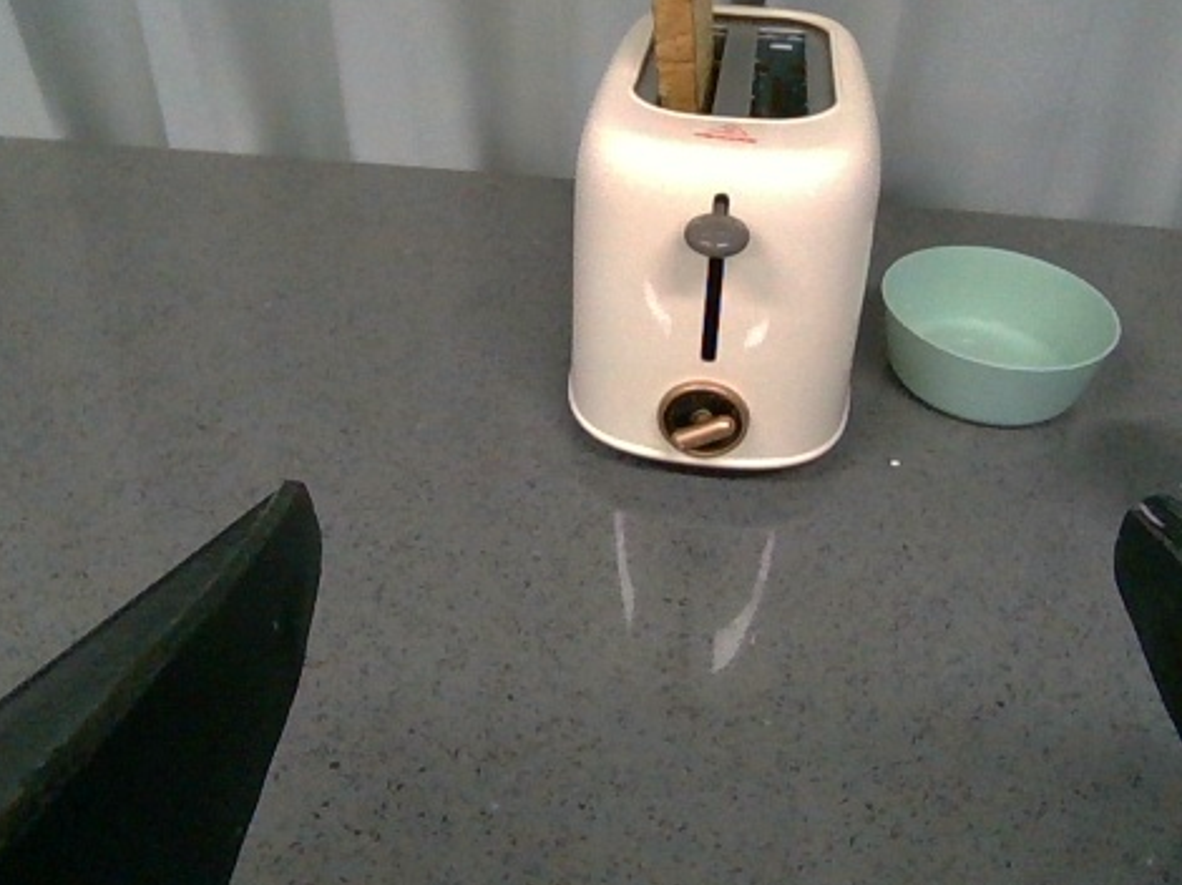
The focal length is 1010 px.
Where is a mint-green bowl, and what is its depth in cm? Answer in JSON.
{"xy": [999, 335], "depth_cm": 56.8}
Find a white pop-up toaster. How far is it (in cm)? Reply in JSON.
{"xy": [725, 222], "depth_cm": 37.0}
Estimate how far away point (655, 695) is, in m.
0.363
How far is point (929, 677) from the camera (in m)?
0.372
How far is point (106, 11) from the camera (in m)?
0.744
